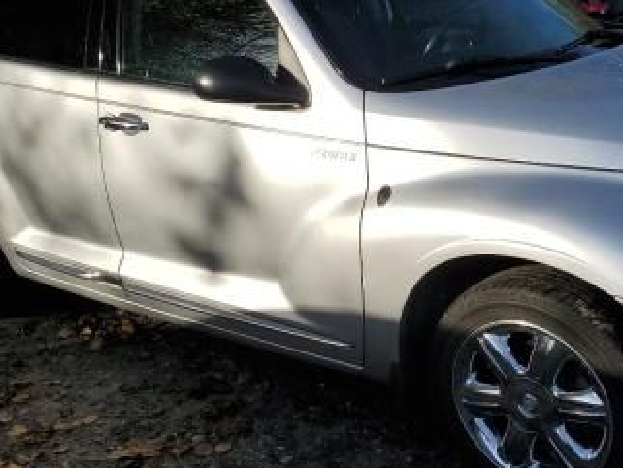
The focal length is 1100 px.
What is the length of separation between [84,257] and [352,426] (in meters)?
1.34

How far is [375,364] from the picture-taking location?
3719mm

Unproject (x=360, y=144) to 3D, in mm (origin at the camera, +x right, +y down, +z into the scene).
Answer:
(159, -292, 3606)

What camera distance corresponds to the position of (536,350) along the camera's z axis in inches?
128

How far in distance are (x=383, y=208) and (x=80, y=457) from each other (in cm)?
149

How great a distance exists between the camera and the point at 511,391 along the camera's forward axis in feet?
11.0

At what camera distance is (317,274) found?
12.3ft

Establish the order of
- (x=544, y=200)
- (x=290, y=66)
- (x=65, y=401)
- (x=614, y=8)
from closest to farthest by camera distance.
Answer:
1. (x=544, y=200)
2. (x=290, y=66)
3. (x=65, y=401)
4. (x=614, y=8)

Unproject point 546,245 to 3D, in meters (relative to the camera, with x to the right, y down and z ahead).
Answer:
(0.67, 0.03, 3.14)

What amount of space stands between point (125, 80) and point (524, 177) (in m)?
1.73

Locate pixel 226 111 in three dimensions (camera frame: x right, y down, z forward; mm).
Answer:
(-300, -432, 3919)

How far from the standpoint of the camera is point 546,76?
146 inches

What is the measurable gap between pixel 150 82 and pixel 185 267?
2.33ft

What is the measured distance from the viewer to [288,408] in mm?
4274

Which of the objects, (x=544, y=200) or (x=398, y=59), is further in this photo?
(x=398, y=59)

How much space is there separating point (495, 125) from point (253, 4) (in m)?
1.08

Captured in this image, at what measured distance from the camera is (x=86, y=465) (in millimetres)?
4019

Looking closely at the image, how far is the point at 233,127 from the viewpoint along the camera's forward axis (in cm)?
390

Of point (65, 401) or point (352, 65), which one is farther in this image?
point (65, 401)

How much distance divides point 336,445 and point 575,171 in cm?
140

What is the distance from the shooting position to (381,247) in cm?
354

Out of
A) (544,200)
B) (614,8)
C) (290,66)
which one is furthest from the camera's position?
(614,8)

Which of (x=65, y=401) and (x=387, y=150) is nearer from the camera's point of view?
(x=387, y=150)
